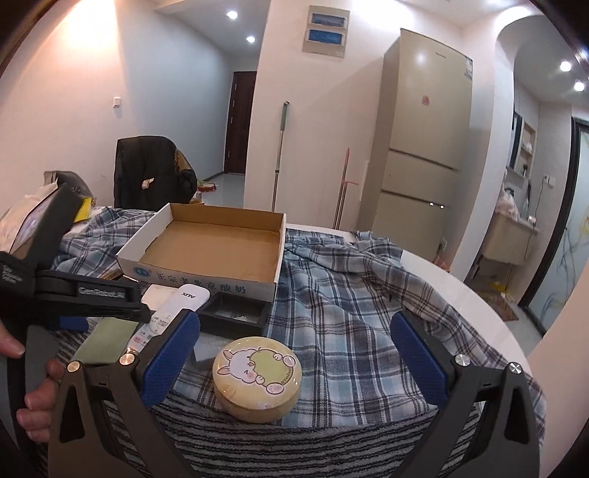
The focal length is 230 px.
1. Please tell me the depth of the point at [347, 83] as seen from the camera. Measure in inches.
~52.6 inches.
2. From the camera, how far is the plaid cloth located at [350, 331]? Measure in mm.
~249 millimetres.
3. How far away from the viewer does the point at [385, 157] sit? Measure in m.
~1.153 metres.
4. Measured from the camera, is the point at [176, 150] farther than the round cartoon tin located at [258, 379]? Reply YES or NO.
YES.
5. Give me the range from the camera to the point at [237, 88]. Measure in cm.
~353.9 centimetres.
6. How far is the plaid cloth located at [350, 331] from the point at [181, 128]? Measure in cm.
~318.2 centimetres.
